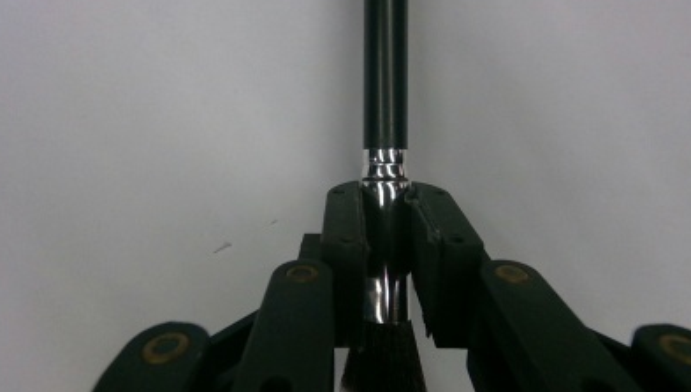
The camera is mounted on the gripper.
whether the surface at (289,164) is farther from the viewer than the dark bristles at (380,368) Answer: yes
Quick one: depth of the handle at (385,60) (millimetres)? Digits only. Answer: 84
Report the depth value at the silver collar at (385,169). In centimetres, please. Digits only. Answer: 8.6
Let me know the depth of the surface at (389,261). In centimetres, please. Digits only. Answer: 8.7
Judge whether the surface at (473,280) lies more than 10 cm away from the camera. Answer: no
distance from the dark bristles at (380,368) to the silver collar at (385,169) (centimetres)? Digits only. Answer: 4.4
